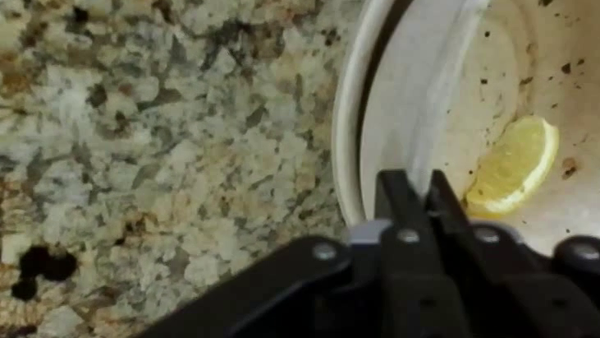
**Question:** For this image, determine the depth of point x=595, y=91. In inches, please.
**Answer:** 11.1 in.

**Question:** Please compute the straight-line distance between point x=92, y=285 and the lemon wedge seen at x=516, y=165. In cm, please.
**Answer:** 19.6 cm.

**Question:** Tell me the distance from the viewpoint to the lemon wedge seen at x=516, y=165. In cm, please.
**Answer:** 27.1 cm.

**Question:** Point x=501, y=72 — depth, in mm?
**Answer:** 275 mm.

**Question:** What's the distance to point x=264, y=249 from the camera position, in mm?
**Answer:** 296 mm.

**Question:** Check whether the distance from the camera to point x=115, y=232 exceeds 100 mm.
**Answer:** Yep.

